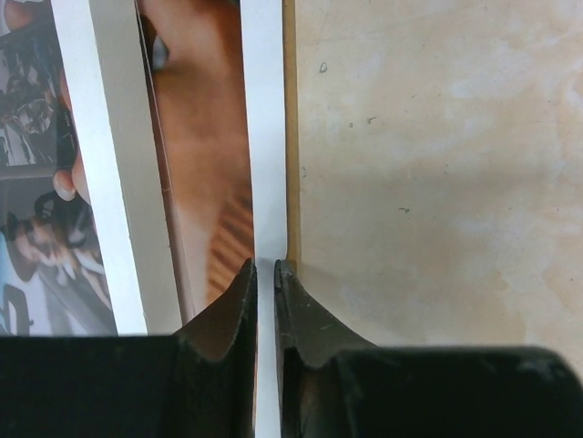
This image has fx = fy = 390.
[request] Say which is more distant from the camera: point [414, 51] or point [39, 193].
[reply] point [39, 193]
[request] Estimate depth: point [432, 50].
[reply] 11.2 centimeters
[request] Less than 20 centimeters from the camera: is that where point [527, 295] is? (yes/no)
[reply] yes
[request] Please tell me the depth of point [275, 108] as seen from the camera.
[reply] 13.6 centimeters
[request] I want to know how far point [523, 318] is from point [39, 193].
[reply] 24.7 centimeters
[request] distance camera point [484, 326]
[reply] 12.9 centimeters
